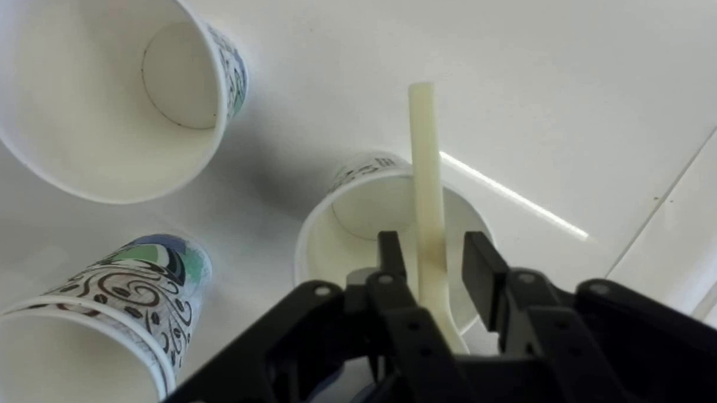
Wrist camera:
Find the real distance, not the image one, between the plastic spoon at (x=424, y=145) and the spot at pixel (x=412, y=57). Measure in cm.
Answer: 12 centimetres
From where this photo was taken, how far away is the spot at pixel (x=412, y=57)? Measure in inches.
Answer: 11 inches
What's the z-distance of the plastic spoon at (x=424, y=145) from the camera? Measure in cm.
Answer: 16 centimetres
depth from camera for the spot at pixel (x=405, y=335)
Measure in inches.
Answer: 4 inches
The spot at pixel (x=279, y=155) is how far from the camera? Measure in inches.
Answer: 11 inches
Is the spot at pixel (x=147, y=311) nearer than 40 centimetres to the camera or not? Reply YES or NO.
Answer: YES
